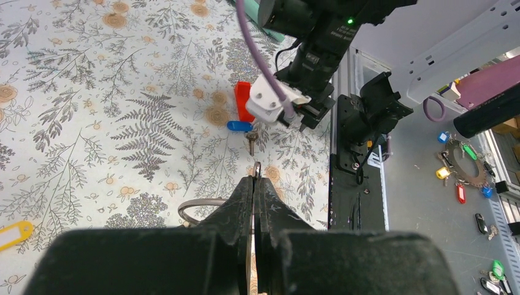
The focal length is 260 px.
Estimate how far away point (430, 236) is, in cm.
53.0
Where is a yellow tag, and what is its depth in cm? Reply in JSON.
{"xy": [15, 233], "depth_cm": 29.3}
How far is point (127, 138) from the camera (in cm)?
39.6
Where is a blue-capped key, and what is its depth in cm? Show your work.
Pixel: (235, 125)
Edge pixels: (227, 125), (252, 127)
Size in pixels = √((252 − 227)² + (127 − 125)²) = 25 px
True size ≈ 4.7 cm
Distance = focal length × true size / size in pixels = 260 × 4.7 / 25 = 48.9 cm
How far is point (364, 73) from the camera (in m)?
0.714
